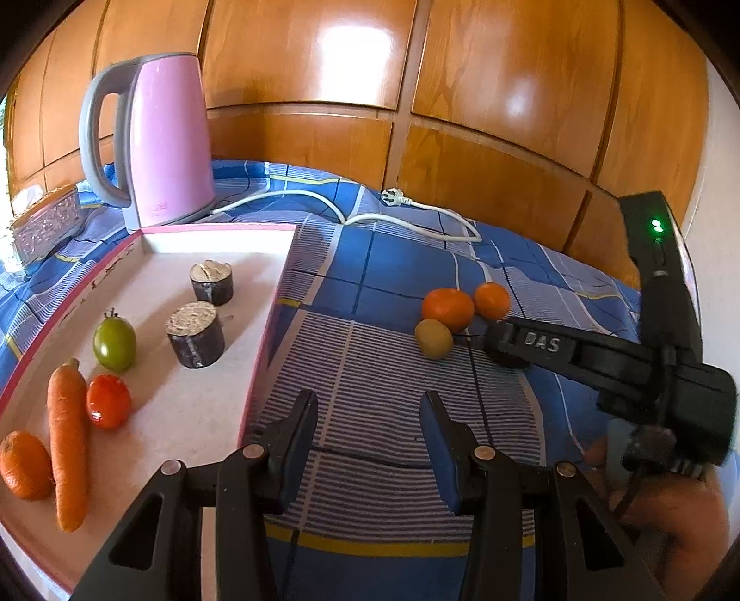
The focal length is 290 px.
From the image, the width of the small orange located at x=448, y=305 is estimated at 4.0 centimeters.
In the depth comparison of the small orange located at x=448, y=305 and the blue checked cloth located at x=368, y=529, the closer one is the blue checked cloth.
